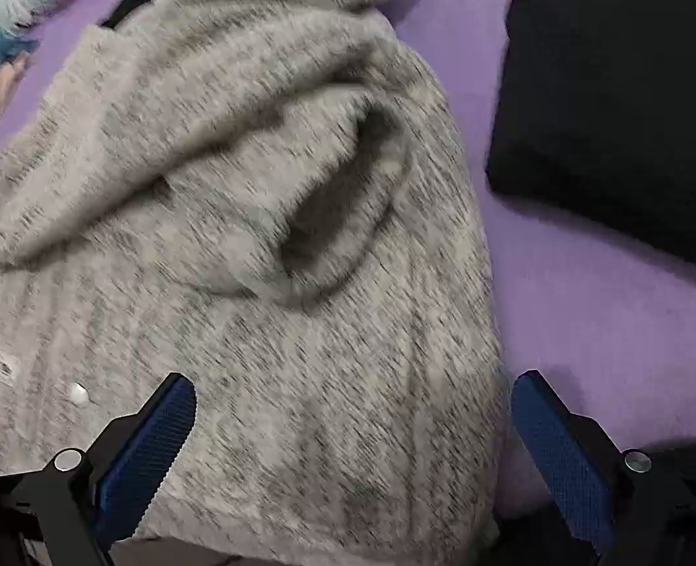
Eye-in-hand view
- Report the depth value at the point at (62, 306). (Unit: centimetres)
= 26.7
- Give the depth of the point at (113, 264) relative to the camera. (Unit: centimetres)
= 25.5
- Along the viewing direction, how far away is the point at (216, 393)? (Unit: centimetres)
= 21.1
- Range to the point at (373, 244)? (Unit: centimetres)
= 20.3
